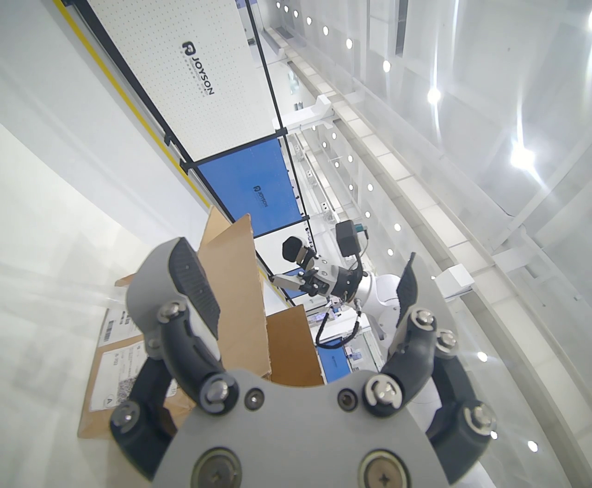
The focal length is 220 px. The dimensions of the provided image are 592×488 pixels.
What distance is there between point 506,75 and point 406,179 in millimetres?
4205

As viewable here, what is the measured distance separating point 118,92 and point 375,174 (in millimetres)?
9670

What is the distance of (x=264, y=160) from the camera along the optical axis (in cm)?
256.7

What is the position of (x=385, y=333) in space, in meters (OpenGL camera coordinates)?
(0.156, -0.167, -0.406)

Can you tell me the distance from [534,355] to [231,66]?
904.0 centimetres

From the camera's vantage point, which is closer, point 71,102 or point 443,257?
point 71,102

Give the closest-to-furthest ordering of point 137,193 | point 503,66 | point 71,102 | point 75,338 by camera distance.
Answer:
point 75,338 → point 71,102 → point 137,193 → point 503,66

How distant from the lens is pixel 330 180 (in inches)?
442.91

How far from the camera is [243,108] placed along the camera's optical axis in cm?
208.1

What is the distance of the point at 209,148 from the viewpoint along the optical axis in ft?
7.558

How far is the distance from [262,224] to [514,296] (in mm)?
8151

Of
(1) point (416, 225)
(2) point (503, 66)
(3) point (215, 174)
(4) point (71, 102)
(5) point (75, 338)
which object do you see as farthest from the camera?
(1) point (416, 225)

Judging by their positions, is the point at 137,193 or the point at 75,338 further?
the point at 137,193

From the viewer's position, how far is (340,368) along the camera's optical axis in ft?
23.521

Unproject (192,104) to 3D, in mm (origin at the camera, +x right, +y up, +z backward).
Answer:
(-991, 1269, -1943)

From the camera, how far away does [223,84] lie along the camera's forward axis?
1881 millimetres

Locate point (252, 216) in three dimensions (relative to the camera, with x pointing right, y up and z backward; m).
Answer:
(-0.716, 0.407, -3.232)

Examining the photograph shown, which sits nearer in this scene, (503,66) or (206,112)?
(206,112)

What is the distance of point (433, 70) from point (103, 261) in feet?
32.278

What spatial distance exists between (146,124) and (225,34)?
99.3 cm

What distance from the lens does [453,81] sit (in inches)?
256.27

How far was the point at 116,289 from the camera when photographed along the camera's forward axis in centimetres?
37.1

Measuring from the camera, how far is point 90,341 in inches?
11.84
